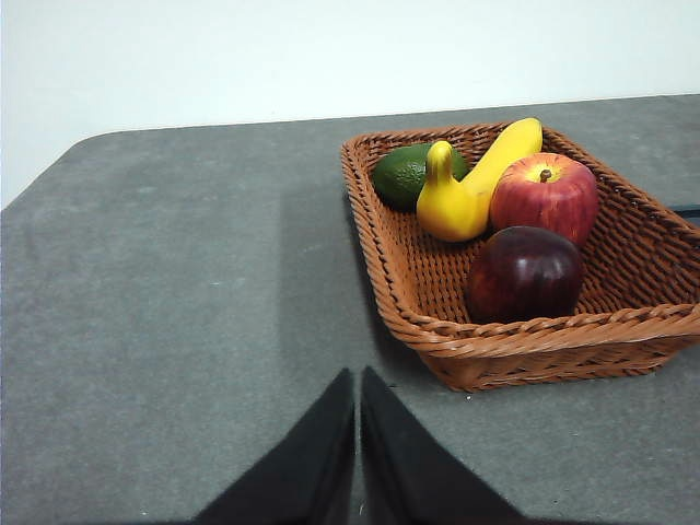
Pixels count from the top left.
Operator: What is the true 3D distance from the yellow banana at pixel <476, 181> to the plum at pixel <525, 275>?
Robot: 12.9cm
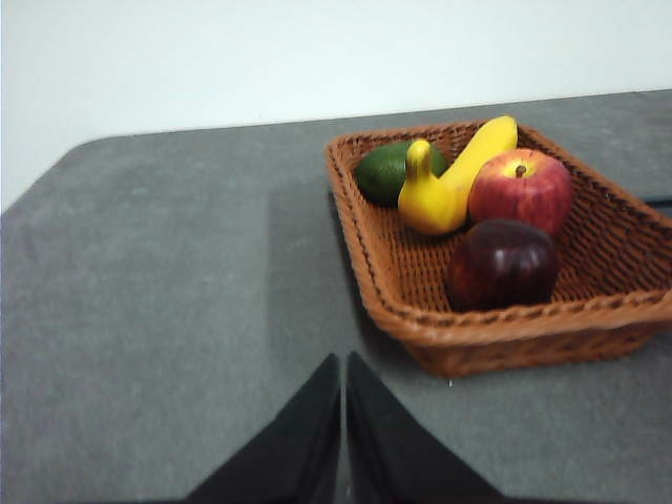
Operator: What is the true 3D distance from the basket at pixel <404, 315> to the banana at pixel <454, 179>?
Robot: 17.9cm
